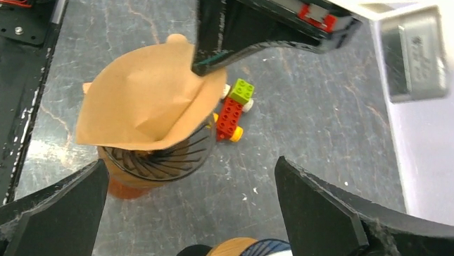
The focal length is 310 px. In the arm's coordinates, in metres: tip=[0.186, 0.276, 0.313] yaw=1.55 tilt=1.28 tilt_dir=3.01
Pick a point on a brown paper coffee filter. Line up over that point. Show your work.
Brown paper coffee filter: pixel (150, 101)
Where the gripper would land: (113, 218)
Offset right in the image: about -0.002 m
Offset up in the image: about 0.080 m
Image right, in the arm's axes = (cos(yaw), sin(yaw)) = (cos(1.55), sin(1.55)) = (0.021, 1.000)
Image up, in the arm's axes = (-sin(yaw), cos(yaw)) = (-1.000, 0.021)
Move = offset right * image right + offset up * image up = -0.002 * (0.021, 1.000) + 0.080 * (-1.000, 0.021) = (-0.080, 0.000) m
New position = tip + move = (0.186, 0.276) + (-0.080, 0.000) = (0.106, 0.276) m
Length of the move = sqrt((-0.080)^2 + 0.000^2) = 0.080 m
Lined up already (within 0.02 m)? 0.080 >= 0.02, so no
